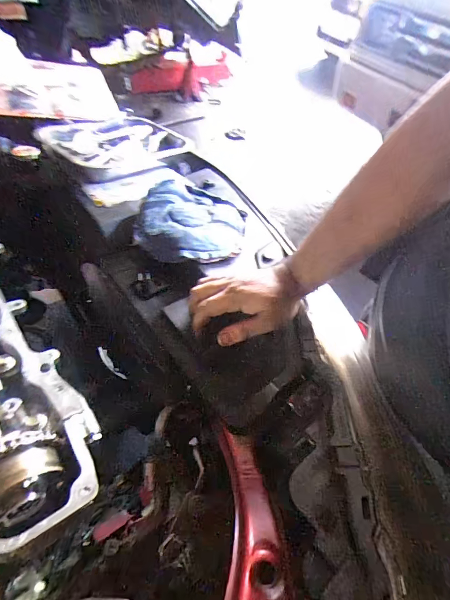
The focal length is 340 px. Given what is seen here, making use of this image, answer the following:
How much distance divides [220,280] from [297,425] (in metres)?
0.182

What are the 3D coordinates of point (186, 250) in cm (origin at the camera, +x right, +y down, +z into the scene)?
(-5.3, -6.9, 48.1)

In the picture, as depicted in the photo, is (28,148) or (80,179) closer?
(80,179)

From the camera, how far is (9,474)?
292 mm

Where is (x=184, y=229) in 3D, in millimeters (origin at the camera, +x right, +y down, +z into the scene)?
(-59, -104, 506)

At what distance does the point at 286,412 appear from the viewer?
0.340 metres

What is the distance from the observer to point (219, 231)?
525 mm

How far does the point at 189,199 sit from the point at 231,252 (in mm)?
131

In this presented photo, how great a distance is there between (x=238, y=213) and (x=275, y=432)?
14.42 inches

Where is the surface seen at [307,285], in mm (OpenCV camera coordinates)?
(97, -18, 404)

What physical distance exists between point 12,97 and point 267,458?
82.8 cm

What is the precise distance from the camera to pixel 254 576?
23.4cm

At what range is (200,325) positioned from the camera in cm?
39.9

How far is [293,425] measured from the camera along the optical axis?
0.330m

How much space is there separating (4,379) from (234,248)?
33.3 cm

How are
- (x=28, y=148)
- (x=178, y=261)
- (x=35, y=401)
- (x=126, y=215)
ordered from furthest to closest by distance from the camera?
1. (x=28, y=148)
2. (x=126, y=215)
3. (x=178, y=261)
4. (x=35, y=401)

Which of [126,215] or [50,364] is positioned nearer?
[50,364]

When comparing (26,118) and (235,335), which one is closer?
(235,335)

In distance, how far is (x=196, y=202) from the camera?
1.862ft

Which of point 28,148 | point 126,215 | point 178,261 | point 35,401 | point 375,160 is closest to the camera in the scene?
point 375,160

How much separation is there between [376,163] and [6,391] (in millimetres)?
458

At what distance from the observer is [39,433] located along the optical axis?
31.9 centimetres

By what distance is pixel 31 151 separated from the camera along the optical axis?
652 millimetres
